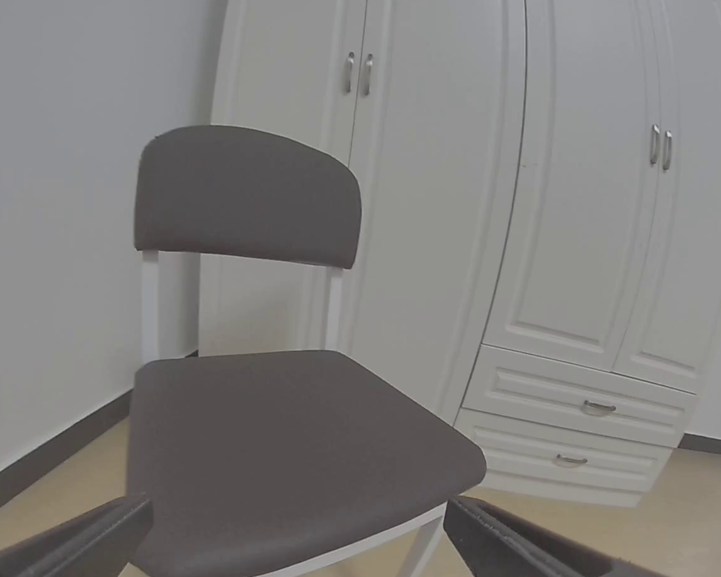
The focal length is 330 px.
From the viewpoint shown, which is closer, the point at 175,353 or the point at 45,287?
the point at 45,287

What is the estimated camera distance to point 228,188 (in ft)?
1.525

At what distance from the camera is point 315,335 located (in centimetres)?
86.8

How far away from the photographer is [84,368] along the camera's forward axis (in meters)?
0.669

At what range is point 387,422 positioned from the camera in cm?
38.8

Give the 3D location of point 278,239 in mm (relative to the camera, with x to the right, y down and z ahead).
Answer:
(-132, -83, 525)

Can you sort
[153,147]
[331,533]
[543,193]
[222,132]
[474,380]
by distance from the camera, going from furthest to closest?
[474,380] → [543,193] → [222,132] → [153,147] → [331,533]

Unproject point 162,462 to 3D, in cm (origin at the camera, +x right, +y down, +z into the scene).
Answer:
(-17.5, 15.5, 23.2)

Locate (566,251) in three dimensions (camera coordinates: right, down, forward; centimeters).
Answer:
(51.0, -10.4, 76.8)

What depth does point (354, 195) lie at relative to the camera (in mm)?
607

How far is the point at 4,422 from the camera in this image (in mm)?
410

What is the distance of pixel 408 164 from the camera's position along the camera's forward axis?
0.781 m

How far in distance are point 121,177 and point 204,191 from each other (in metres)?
0.557

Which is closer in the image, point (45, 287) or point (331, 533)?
point (331, 533)

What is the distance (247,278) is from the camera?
864mm

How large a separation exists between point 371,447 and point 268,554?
17.0 cm

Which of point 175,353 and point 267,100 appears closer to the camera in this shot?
point 267,100

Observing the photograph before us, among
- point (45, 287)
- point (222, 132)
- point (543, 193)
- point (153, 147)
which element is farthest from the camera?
point (543, 193)

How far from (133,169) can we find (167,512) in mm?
949

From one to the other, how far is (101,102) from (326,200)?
2.218 feet

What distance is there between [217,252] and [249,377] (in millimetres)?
201

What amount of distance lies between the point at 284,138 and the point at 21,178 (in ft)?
1.872

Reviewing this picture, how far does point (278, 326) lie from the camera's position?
875mm
